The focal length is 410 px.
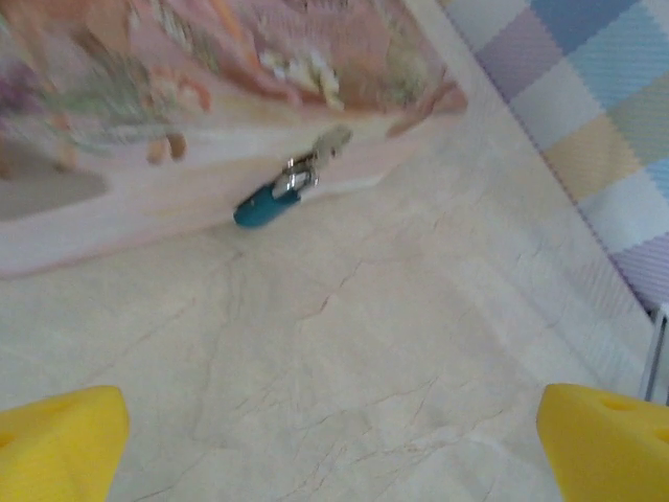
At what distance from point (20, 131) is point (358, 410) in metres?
0.18

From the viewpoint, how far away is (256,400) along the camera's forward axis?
0.18 metres

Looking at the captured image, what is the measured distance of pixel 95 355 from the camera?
0.510 ft

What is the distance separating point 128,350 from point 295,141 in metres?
0.11

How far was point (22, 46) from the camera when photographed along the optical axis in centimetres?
10.1

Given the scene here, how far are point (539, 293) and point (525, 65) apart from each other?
0.37 meters

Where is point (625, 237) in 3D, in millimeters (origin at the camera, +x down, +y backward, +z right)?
(-20, -554, 405)

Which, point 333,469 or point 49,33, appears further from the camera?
point 333,469

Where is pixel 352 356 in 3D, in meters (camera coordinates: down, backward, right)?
(0.057, -0.225, 0.013)

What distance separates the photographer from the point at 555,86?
556 mm

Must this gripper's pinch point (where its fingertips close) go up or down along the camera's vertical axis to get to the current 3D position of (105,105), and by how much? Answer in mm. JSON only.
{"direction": "up", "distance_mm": 74}

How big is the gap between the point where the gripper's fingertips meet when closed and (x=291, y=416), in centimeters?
10.7

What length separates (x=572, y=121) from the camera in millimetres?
555

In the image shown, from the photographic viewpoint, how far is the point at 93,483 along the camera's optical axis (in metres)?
0.08

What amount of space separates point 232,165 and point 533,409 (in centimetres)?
27.7

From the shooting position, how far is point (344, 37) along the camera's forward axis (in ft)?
0.64

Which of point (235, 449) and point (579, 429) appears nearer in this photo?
point (579, 429)

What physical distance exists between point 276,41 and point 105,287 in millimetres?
121

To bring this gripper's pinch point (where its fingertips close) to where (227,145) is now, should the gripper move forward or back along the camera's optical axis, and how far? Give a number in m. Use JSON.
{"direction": "forward", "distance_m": 0.042}

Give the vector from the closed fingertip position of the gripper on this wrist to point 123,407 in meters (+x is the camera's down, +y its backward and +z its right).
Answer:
(0.000, -0.001, -0.048)

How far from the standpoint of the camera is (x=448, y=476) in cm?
22.7

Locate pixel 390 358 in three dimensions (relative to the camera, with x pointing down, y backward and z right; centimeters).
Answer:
(6.2, -24.0, 3.6)

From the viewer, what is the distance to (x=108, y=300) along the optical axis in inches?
6.55

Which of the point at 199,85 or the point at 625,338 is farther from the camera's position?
the point at 625,338

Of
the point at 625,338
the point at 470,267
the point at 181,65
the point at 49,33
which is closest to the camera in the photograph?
the point at 49,33

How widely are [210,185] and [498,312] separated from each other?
0.837 ft

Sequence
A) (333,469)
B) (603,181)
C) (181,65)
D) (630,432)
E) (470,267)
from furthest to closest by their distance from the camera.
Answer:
(603,181) > (470,267) > (333,469) > (181,65) > (630,432)
